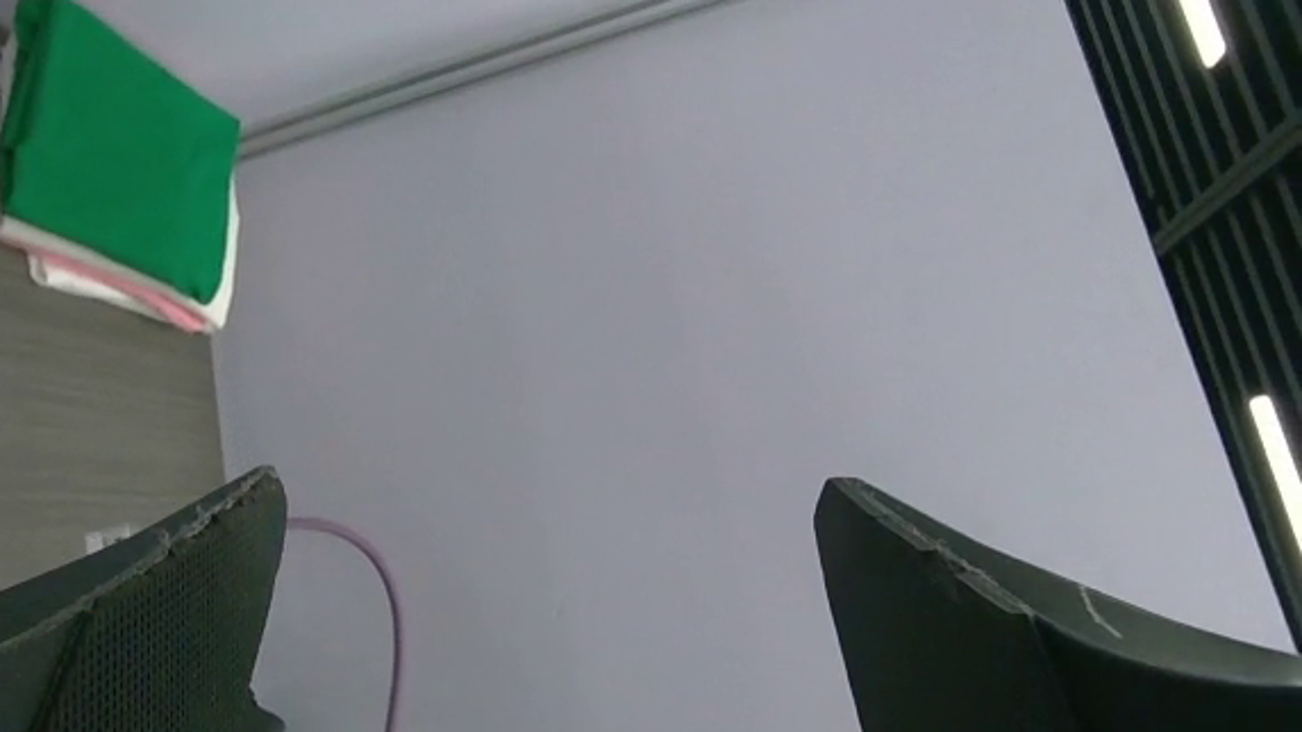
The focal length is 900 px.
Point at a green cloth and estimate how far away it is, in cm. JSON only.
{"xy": [117, 155], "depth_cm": 76.2}
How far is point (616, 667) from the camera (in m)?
0.842
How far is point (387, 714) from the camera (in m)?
0.897
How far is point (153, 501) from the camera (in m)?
0.817
